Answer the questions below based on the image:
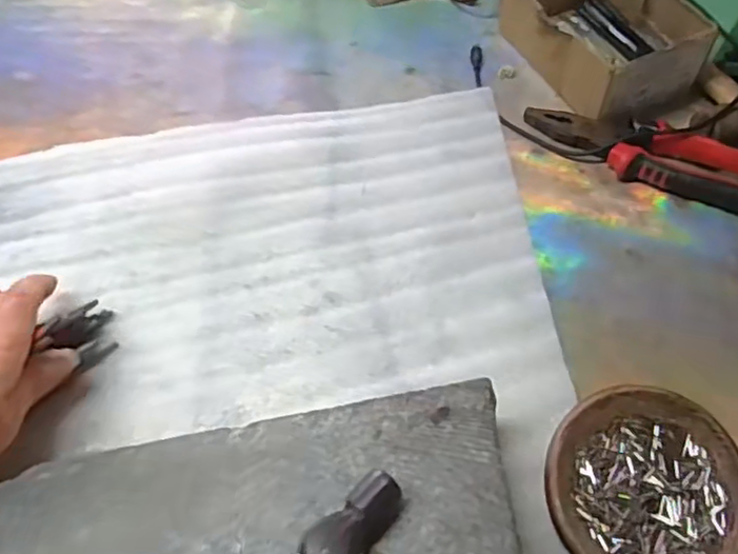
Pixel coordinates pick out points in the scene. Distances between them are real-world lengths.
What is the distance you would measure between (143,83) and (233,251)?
195 millimetres

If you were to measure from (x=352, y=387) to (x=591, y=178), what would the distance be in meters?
0.254

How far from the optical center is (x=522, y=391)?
15.57 inches

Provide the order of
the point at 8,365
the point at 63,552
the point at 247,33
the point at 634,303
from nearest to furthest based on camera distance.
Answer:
1. the point at 63,552
2. the point at 8,365
3. the point at 634,303
4. the point at 247,33

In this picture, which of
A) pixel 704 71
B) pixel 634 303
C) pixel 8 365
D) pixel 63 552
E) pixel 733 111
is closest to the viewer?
pixel 63 552

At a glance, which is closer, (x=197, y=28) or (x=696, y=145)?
(x=696, y=145)

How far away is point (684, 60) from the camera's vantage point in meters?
0.504

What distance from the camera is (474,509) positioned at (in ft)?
1.022

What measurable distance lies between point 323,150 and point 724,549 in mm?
370

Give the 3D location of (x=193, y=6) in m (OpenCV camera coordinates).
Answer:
(-0.159, -0.252, 0.629)

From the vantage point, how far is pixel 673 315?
0.435 metres

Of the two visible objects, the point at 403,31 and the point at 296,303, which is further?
the point at 403,31

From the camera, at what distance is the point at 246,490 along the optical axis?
0.324 meters

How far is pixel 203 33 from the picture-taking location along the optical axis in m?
0.605

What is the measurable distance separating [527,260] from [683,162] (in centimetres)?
18.3

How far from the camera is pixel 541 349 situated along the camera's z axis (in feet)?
1.356

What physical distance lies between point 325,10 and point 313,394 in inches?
15.69

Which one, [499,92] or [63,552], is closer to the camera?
[63,552]

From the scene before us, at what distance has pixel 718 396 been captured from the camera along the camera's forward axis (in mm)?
403

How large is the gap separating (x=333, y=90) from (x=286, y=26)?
99mm

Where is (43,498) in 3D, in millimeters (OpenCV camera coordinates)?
(-140, 96, 332)

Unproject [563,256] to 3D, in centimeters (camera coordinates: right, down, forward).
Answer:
(14.0, -1.5, 45.7)

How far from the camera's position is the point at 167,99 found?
55.8 centimetres
